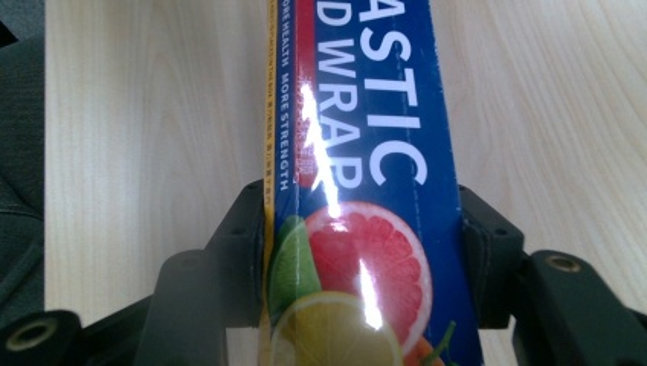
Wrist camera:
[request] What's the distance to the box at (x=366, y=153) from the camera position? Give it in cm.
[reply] about 7.0 cm
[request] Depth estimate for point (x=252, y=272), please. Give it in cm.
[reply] about 6.6 cm
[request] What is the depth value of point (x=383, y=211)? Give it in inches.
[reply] about 2.7 in
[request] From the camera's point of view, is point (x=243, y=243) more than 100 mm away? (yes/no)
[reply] no
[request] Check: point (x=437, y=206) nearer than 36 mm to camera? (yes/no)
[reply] no
